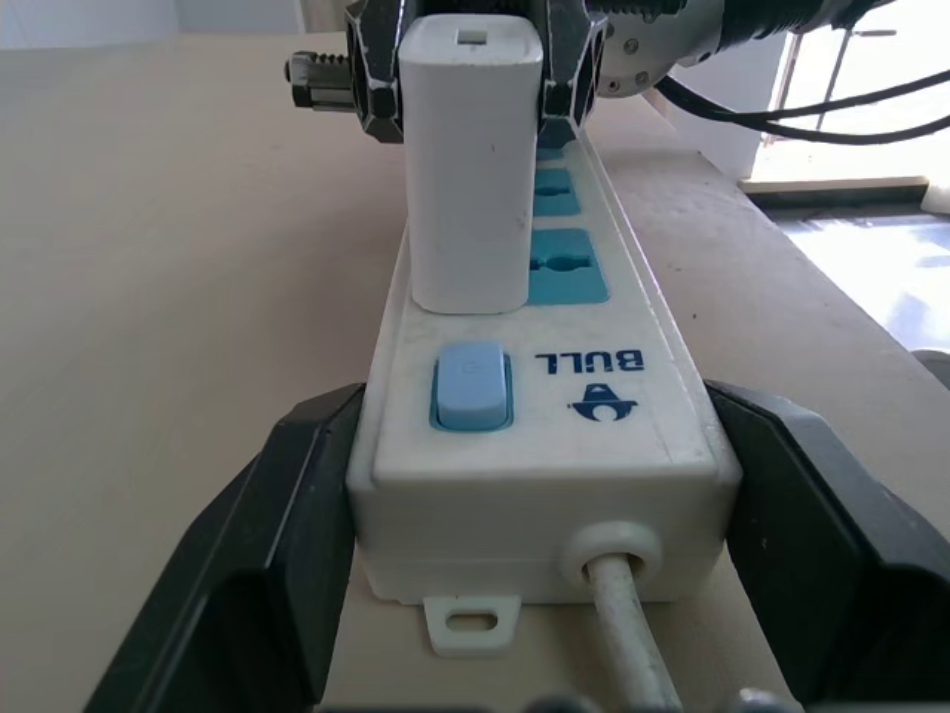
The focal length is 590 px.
Depth of the blue switch from the viewer? Give it in mm. -> 92mm
What is the distance between the white charger and the blue switch, measured point to point? Give it in mm. -> 36mm
To pick up the blue switch, how wide is it across? Give it in mm. -> 12mm
What distance separates the white charger from the camera? Give it in mm. -> 94mm
